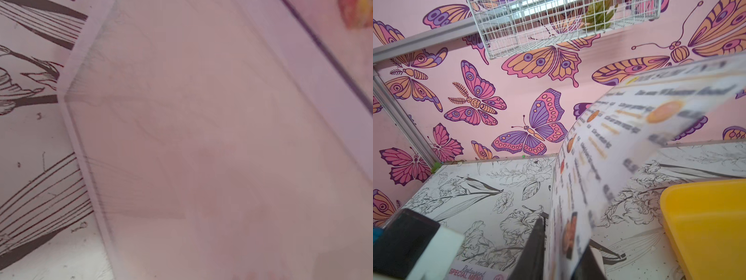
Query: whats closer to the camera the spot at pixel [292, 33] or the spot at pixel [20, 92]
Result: the spot at pixel [292, 33]
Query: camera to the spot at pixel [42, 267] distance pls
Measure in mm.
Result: 205 millimeters
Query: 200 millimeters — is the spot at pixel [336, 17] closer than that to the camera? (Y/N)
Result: Y
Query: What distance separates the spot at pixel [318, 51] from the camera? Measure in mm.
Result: 84 millimeters
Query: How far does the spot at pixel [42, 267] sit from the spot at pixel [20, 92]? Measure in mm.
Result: 100 millimeters
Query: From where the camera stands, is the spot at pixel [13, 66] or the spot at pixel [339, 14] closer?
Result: the spot at pixel [339, 14]
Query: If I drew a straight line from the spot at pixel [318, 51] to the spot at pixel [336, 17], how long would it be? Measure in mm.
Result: 8 millimeters
